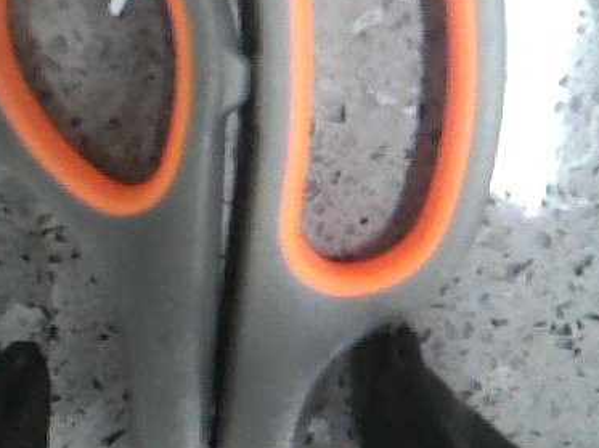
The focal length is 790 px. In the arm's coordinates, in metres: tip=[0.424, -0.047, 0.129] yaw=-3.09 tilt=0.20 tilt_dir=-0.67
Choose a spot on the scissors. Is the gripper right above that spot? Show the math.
Scissors: pixel (228, 349)
Going straight down, the gripper lands at: (212, 394)
Gap right in the image ≈ 0.002 m
Gap up in the image ≈ 0.007 m
Image right, in the arm's axes = (cos(yaw), sin(yaw)) = (cos(-3.09), sin(-3.09)) = (-0.999, -0.052)
Image up, in the arm's axes = (-sin(yaw), cos(yaw)) = (0.052, -0.999)
Move = gap right * image right + gap up * image up = 0.002 * (-0.999, -0.052) + 0.007 * (0.052, -0.999) = (-0.002, -0.007) m
Goal = tip + move = (0.424, -0.047) + (-0.002, -0.007) = (0.422, -0.054) m
Distance to move = sqrt((-0.002)^2 + (-0.007)^2) = 0.007 m
Lined up (within 0.02 m)? 0.007 < 0.02, so yes
